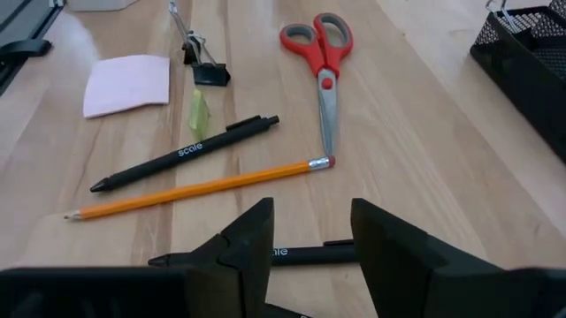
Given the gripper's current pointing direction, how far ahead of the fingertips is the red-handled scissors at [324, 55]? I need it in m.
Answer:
0.207 m
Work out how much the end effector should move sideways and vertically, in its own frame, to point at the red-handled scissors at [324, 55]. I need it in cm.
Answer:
2.9 cm right, 5.4 cm up
